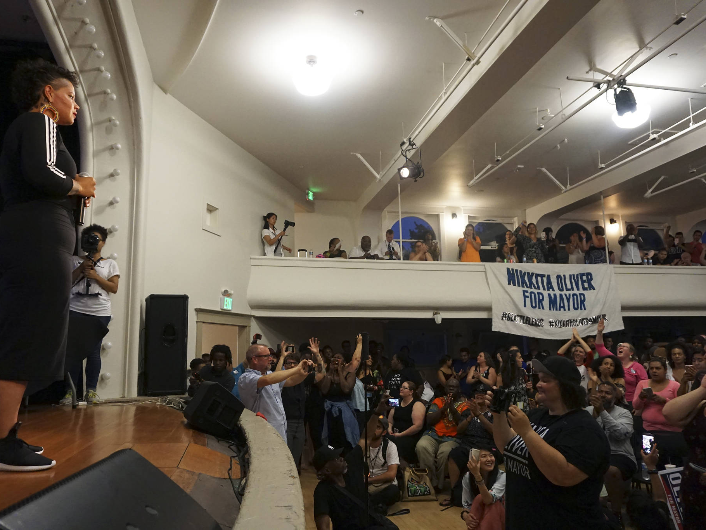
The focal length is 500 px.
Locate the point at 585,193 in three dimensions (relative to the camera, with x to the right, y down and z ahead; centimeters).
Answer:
(455, -141, 992)

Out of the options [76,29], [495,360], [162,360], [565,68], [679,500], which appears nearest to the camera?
[679,500]

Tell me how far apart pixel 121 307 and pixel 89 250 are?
3.77 ft

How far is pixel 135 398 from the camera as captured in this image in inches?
164

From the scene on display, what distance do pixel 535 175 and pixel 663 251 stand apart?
2.74 m

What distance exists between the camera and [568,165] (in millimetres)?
9360

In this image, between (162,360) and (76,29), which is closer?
(76,29)

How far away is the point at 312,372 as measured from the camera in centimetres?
505

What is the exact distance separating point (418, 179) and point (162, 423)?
8.04 metres

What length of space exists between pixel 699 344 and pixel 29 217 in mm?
5847

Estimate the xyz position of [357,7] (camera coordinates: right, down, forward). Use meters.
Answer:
(0.04, -2.52, 4.92)

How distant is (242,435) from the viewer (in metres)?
2.26

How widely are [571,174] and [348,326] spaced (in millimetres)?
5406

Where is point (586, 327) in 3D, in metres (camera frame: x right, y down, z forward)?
(3.71, 0.99, 8.03)

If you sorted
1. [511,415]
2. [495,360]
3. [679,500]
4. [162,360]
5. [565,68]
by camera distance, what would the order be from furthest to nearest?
[495,360]
[565,68]
[162,360]
[679,500]
[511,415]

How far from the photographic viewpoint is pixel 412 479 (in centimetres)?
512

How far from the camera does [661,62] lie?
20.1 feet

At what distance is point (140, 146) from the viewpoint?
197 inches

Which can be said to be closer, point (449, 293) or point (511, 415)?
point (511, 415)

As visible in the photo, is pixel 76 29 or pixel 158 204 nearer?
pixel 76 29

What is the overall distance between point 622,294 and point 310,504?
6.42m

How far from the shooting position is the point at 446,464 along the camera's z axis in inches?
205

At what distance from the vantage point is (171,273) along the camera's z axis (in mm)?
5742
